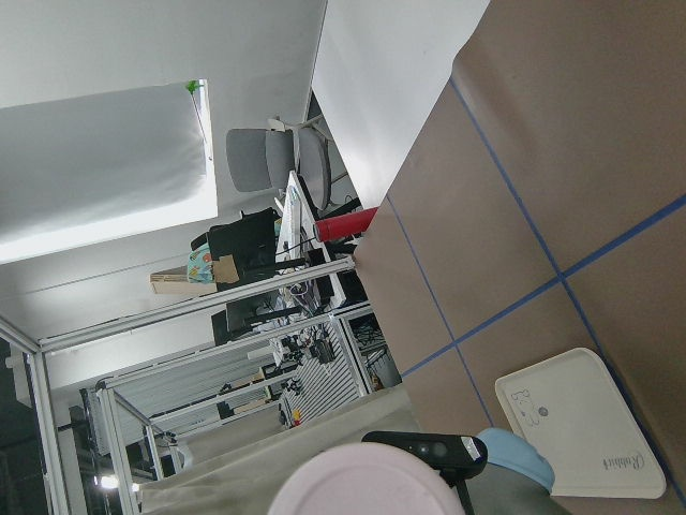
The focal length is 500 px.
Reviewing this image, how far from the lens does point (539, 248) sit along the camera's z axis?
78.5 centimetres

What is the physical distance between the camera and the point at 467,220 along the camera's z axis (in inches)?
37.30

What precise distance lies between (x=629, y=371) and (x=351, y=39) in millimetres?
1150

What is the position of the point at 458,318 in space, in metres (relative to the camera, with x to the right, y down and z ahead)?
(0.247, 0.135, 1.074)

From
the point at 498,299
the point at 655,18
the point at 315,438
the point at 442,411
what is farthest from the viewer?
the point at 315,438

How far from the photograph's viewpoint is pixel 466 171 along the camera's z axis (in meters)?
0.91

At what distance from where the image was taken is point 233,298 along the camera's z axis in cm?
146.0

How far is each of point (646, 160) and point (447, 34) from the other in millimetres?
582

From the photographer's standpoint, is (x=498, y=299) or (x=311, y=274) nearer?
(x=498, y=299)

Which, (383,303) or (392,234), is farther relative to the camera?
(383,303)

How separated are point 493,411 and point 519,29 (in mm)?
729

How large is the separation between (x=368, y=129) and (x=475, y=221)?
65.8 centimetres

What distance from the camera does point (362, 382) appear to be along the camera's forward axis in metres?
2.01

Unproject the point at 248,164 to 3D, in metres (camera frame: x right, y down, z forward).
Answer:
(-0.625, -0.593, 3.222)

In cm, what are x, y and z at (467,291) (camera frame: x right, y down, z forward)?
(25.2, 7.2, 101.0)

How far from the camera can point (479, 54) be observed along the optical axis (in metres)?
0.80

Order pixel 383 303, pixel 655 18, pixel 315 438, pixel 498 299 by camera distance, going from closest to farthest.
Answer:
1. pixel 655 18
2. pixel 498 299
3. pixel 383 303
4. pixel 315 438

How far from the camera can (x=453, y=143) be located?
92.7 cm

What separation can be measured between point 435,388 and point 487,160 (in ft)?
2.14

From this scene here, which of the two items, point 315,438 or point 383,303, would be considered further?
point 315,438

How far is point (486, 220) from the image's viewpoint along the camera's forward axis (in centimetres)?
89.7

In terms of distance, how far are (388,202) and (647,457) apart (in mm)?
766

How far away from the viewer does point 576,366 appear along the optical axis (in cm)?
77.0
